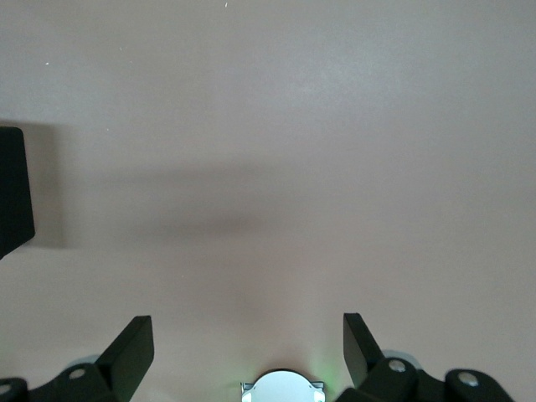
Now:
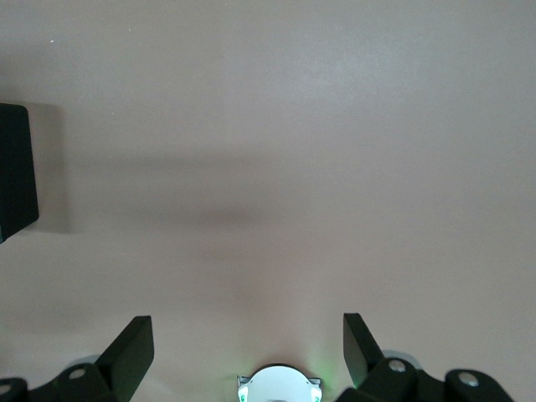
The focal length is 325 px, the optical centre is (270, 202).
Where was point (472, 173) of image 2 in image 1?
[460, 172]
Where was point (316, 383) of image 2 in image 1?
[320, 386]
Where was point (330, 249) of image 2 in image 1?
[325, 253]
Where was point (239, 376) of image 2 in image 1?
[243, 383]
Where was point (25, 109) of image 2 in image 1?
[20, 130]
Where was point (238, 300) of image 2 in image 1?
[237, 307]
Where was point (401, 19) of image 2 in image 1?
[381, 27]
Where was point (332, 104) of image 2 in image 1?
[318, 111]
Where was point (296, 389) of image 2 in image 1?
[299, 393]
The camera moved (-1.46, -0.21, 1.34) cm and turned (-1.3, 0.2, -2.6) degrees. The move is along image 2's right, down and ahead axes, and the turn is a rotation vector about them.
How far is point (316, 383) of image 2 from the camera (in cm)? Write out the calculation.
Same point in image 1: (320, 386)
Lens distortion: small
With the camera's turn undone = (320, 386) rotated by (1.3, -0.2, 2.6) degrees = (310, 378)
Disparity in x = 310 − 316 = -6 px, too small to triangulate
Estimated depth ≈ 73.0 cm
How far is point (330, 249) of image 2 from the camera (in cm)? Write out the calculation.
Same point in image 1: (325, 253)
Lens distortion: small
With the camera's turn undone = (325, 253) rotated by (1.3, -0.2, 2.6) degrees = (321, 248)
Disparity in x = 321 − 330 = -9 px, too small to triangulate
Estimated depth ≈ 64.6 cm
